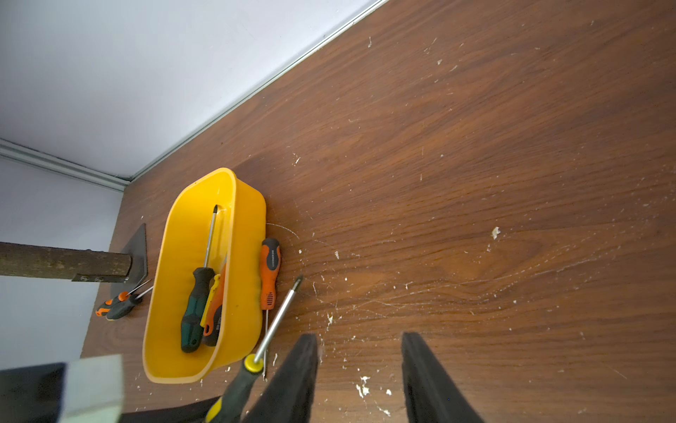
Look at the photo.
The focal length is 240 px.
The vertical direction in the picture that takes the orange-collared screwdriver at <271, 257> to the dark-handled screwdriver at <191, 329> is down.
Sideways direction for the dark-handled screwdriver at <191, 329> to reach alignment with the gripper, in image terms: right.
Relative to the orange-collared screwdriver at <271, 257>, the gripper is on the right.
